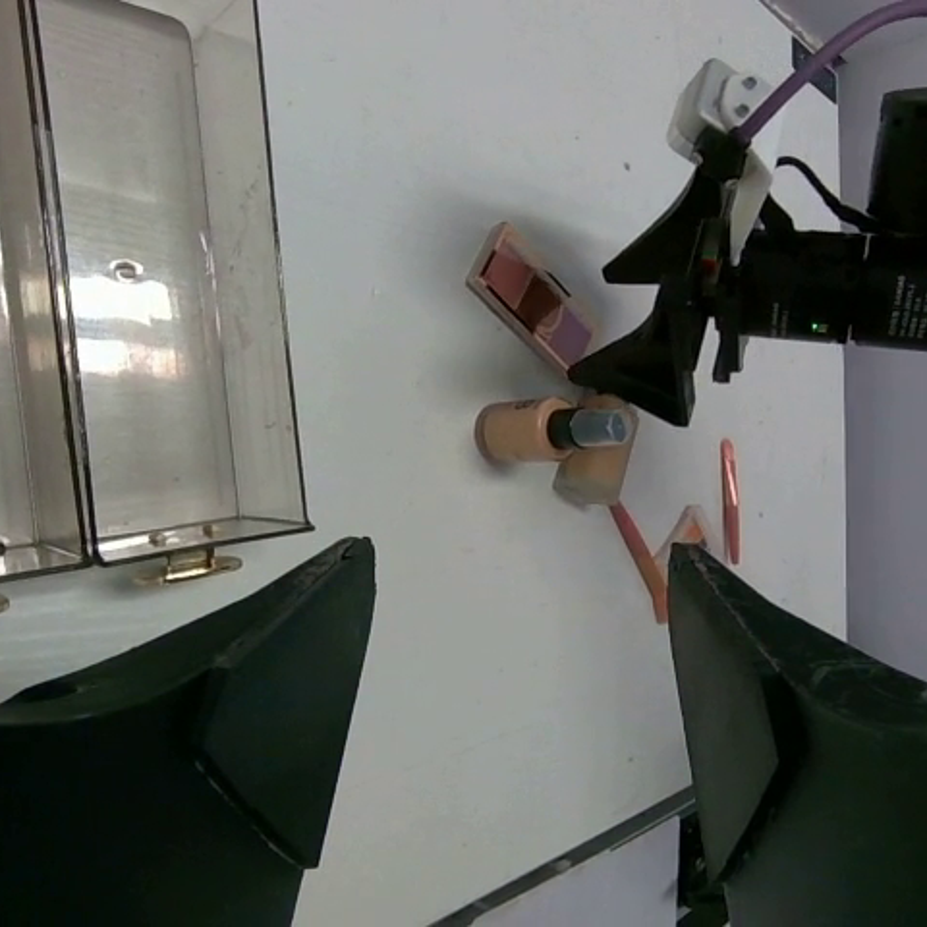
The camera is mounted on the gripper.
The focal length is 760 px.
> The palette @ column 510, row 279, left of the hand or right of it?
Going by the photo, left.
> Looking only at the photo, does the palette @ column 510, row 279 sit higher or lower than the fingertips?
The palette @ column 510, row 279 is higher in the photo.
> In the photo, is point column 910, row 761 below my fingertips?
Yes.
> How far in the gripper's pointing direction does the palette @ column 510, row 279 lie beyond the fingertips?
301 mm or so.
